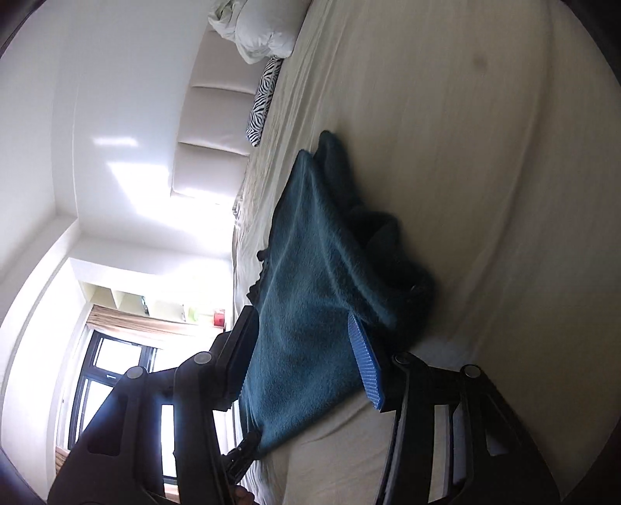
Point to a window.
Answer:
(117, 369)

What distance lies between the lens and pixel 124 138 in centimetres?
145.5

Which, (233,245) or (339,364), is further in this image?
(233,245)

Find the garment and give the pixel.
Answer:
(311, 272)

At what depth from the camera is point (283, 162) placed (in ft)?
1.36

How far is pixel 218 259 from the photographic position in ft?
7.73

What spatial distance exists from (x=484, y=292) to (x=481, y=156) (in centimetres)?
5.1

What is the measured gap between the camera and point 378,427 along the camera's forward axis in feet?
0.32

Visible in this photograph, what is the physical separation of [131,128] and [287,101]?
69.90 inches

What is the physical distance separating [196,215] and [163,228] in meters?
0.40

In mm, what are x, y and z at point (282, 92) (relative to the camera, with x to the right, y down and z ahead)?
(-79, -566, 736)

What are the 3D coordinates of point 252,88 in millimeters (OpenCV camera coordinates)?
(-345, -1068, 1319)

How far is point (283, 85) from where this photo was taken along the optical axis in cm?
75.4

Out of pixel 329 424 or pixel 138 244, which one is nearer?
pixel 329 424

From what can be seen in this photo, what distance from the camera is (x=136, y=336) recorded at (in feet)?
6.66

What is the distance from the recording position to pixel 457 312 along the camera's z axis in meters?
0.08

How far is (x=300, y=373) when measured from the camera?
0.594 ft

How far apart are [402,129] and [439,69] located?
0.04 meters

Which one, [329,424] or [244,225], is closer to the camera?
[329,424]
